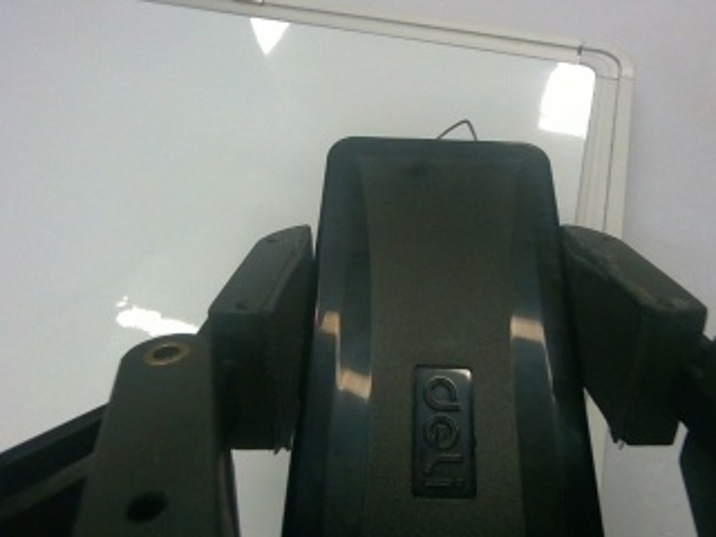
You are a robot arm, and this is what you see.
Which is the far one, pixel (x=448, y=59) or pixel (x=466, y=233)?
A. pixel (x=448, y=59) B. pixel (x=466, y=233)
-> A. pixel (x=448, y=59)
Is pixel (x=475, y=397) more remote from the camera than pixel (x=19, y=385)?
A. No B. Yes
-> A. No
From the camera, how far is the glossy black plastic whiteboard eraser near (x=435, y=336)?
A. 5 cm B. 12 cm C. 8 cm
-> C. 8 cm
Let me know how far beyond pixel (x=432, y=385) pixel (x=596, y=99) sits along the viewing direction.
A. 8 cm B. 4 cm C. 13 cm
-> C. 13 cm
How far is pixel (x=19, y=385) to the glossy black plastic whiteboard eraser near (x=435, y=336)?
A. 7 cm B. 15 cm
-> B. 15 cm
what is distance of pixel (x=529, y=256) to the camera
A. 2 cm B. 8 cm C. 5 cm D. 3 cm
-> B. 8 cm
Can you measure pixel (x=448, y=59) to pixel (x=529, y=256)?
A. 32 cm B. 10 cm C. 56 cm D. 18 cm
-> D. 18 cm
